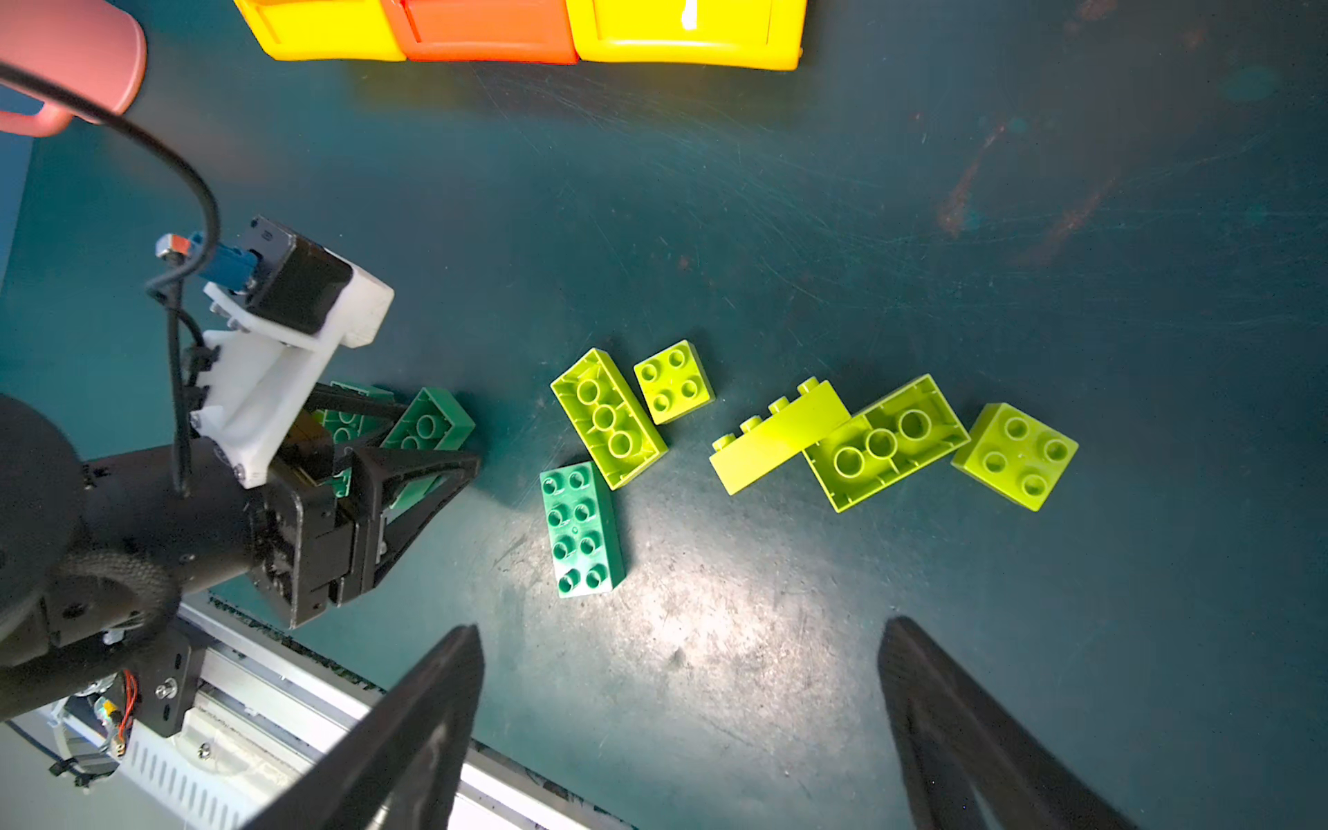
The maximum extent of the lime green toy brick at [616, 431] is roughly 67 mm.
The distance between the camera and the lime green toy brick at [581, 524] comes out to 252 mm.
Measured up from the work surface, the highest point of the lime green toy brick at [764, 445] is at 32 mm.
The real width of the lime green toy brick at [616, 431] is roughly 38 mm.
